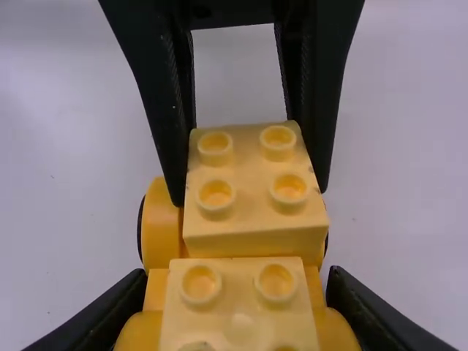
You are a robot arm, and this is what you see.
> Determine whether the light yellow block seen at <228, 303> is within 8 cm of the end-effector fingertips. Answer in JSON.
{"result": true}
